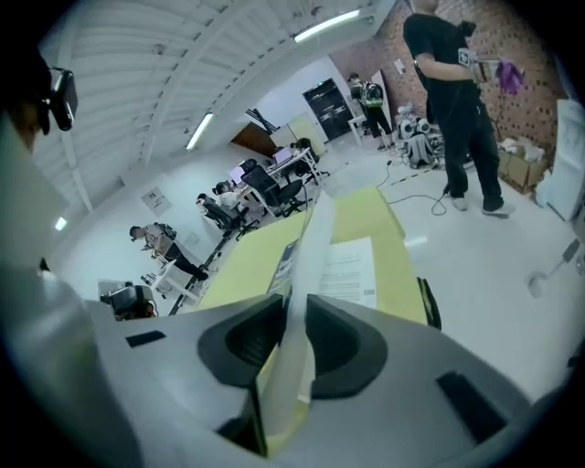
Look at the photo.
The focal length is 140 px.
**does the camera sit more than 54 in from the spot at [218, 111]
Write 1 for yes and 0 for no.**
1

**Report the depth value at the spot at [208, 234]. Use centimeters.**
Roughly 330.4 cm from the viewpoint.

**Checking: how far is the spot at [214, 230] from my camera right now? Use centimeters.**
347.4 cm, roughly.

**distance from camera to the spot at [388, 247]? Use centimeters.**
About 22.3 cm from the camera.

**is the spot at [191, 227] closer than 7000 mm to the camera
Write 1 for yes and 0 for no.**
1

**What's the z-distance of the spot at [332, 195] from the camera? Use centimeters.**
It's about 213.4 cm away.

